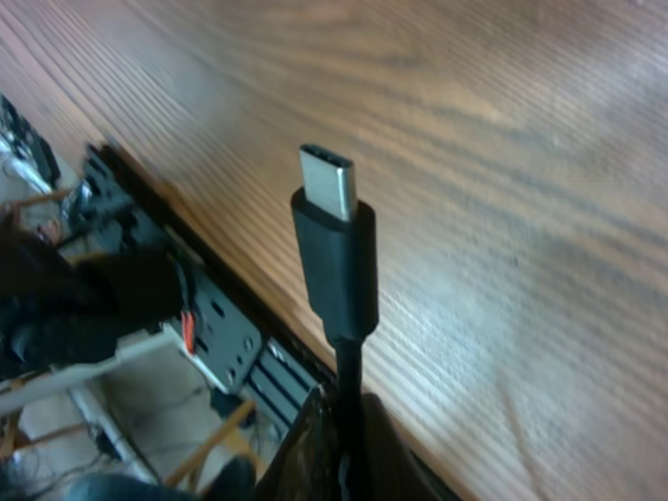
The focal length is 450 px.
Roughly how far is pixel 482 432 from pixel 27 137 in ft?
8.564

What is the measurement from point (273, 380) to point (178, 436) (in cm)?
192.1

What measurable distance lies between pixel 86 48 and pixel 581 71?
1.338 feet

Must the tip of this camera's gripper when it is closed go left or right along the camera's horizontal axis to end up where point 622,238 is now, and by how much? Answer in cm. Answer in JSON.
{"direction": "right", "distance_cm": 13.0}

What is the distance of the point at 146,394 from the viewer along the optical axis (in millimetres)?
2088

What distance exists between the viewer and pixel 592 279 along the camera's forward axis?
213 millimetres

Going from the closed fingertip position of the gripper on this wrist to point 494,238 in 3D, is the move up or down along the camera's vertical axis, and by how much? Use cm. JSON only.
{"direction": "up", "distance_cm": 4.1}

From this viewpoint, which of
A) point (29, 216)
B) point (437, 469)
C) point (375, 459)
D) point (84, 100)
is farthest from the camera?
point (29, 216)

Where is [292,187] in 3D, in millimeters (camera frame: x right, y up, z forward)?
(-27, 43, 308)

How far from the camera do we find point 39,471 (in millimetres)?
2346

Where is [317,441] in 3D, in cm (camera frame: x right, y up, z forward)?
(-0.2, -3.0, 7.0)

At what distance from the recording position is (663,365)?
20.3cm

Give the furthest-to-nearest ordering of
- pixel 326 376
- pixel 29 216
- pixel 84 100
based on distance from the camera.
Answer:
pixel 29 216 → pixel 84 100 → pixel 326 376

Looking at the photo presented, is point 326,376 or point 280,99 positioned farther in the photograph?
point 326,376

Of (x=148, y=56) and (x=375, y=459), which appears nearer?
(x=375, y=459)

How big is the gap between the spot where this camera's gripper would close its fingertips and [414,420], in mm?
217

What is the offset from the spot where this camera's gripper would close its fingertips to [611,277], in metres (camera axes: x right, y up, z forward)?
(0.128, 0.021, 0.113)

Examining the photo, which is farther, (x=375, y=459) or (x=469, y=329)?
(x=469, y=329)

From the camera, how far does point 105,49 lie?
39.7 cm

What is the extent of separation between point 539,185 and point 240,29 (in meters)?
0.221

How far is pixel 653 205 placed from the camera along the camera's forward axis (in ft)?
0.632

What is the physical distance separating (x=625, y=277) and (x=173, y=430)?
2149mm

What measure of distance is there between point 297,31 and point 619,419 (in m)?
0.284

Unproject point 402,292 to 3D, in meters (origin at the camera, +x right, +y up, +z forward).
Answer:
(0.043, -0.026, 0.276)

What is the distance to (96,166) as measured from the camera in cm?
40.5

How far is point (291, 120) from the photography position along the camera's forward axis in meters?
0.297

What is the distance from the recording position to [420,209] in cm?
25.8
